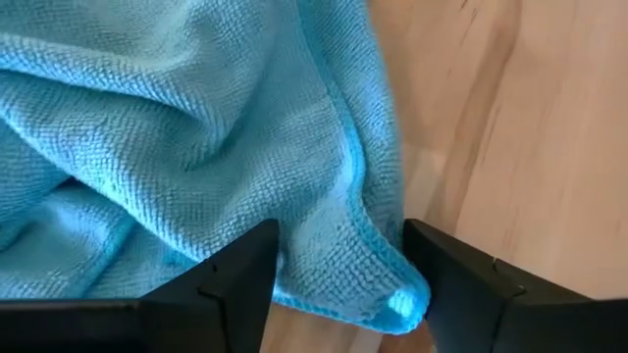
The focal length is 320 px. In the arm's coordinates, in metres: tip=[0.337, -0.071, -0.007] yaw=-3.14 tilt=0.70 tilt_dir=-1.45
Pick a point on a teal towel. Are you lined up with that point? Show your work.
Teal towel: pixel (197, 118)
Spot straight below the gripper: (345, 234)
Offset right in the image ≈ -0.048 m
Offset up in the image ≈ 0.036 m
Image right, in the arm's axes = (cos(yaw), sin(yaw)) = (cos(-3.14), sin(-3.14)) = (-1.000, -0.002)
Image up, in the arm's axes = (-sin(yaw), cos(yaw)) = (0.002, -1.000)
Move = offset right × image right + offset up × image up = -0.048 × (-1.000, -0.002) + 0.036 × (0.002, -1.000) = (0.048, -0.036) m
Target = tip + move = (0.337, -0.071) + (0.048, -0.036) = (0.385, -0.107) m
Distance to move = √(0.048² + (-0.036)²) = 0.060 m
Lined up (within 0.02 m)? 0.060 ≥ 0.02, so no
